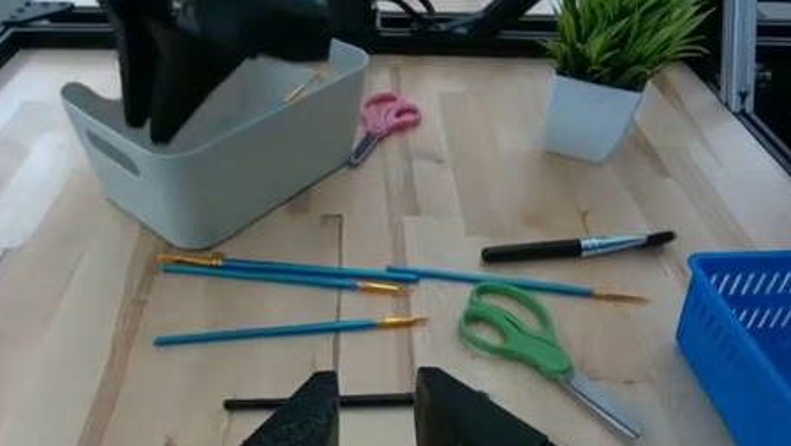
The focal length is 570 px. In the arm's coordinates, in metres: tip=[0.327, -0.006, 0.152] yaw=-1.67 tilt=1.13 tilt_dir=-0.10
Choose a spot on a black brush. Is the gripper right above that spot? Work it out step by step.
Black brush: at (363, 402)
Spot straight below the gripper: below the picture
Error right in the picture ≈ 0.011 m
Error up in the picture ≈ 0.111 m
Picture right, in the arm's axes = (cos(yaw), sin(yaw)) = (cos(-1.67), sin(-1.67)) = (-0.099, -0.995)
Picture up, in the arm's axes = (-sin(yaw), cos(yaw)) = (0.995, -0.099)
Move = error right * picture right + error up * picture up = 0.011 * (-0.099, -0.995) + 0.111 * (0.995, -0.099) = (0.109, -0.022) m
Goal = tip + move = (0.327, -0.006) + (0.109, -0.022) = (0.436, -0.028) m
Length of the move = sqrt(0.109^2 + (-0.022)^2) = 0.111 m
Lined up (within 0.02 m)? 0.111 >= 0.02, so no
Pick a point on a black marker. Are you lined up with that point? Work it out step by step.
Black marker: at (576, 249)
Spot straight below the gripper: below the picture
Error right in the picture ≈ 0.161 m
Error up in the picture ≈ 0.230 m
Picture right, in the arm's axes = (cos(yaw), sin(yaw)) = (cos(-1.67), sin(-1.67)) = (-0.099, -0.995)
Picture up, in the arm's axes = (-sin(yaw), cos(yaw)) = (0.995, -0.099)
Move = error right * picture right + error up * picture up = 0.161 * (-0.099, -0.995) + 0.230 * (0.995, -0.099) = (0.213, -0.183) m
Goal = tip + move = (0.327, -0.006) + (0.213, -0.183) = (0.540, -0.189) m
Length of the move = sqrt(0.213^2 + (-0.183)^2) = 0.281 m
Lined up (within 0.02 m)? 0.281 >= 0.02, so no
